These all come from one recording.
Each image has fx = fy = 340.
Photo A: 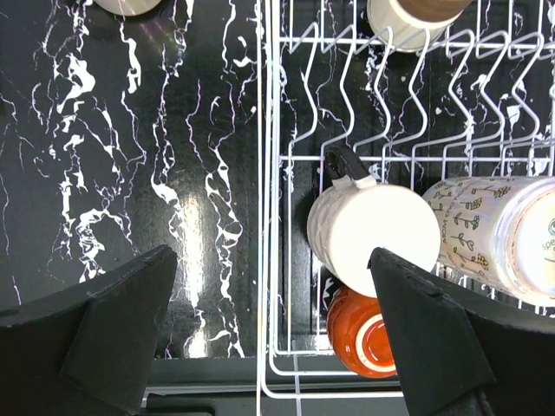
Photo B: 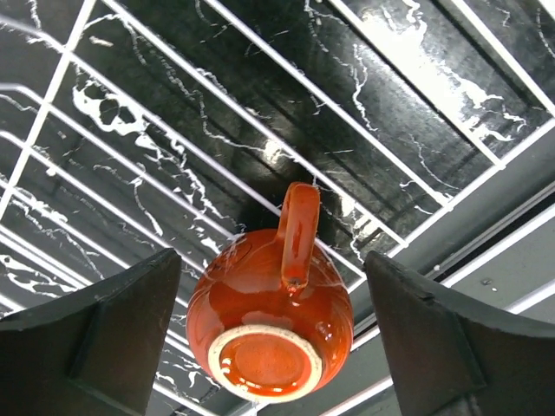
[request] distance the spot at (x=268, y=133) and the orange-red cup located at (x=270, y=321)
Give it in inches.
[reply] 3.8 inches
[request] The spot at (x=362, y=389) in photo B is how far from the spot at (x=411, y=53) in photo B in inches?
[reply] 9.6 inches
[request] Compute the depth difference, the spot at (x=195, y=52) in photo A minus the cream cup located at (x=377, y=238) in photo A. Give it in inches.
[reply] 3.8 inches
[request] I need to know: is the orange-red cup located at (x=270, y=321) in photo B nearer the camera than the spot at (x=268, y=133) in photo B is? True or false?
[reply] True
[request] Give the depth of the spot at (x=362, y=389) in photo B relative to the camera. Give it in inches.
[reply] 10.5 inches
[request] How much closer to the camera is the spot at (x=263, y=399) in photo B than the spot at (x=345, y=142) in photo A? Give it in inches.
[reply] 7.4 inches
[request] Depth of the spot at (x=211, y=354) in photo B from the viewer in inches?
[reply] 5.8 inches
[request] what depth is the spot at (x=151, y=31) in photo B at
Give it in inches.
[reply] 6.5 inches
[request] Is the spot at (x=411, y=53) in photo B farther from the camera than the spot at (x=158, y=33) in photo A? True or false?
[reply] False
